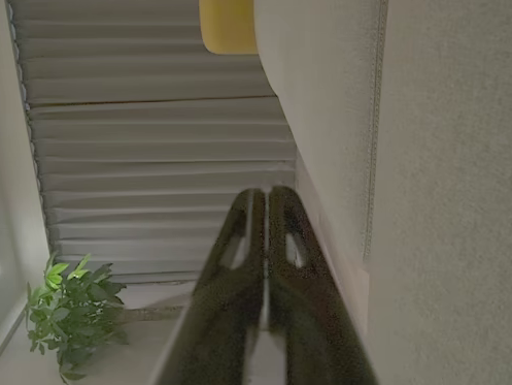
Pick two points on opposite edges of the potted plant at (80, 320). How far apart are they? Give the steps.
Real span ≈ 57.9 cm
Opposite edges: (45, 276), (101, 346)
Span in the image = √((101 − 45)² + (346 − 276)²) = 90 px
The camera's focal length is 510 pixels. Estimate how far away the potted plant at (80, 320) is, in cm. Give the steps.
Depth = focal length × real span / span in the image = 510 × 57.9 / 90 = 328.1 cm
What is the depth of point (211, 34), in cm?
273.7
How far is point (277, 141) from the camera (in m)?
3.769
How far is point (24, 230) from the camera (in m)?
3.716
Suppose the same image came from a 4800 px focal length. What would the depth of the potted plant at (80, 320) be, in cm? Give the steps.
Depth = focal length × real span / span in the image = 4800 × 57.9 / 90 = 3088.0 cm
